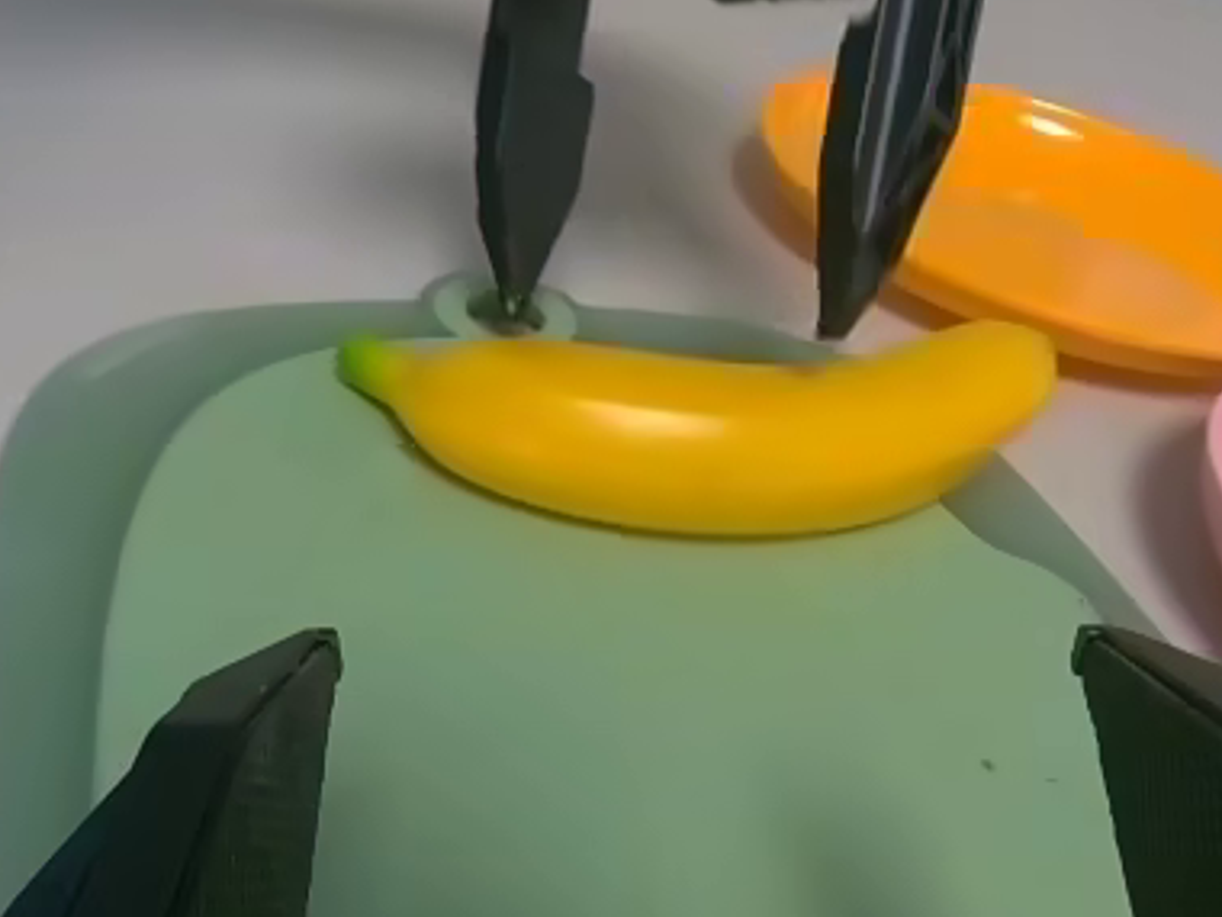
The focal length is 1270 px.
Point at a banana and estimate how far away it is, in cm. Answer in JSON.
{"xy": [609, 435], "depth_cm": 24.0}
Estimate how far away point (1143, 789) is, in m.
0.11
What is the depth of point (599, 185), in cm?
38.1
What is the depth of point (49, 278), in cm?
28.6
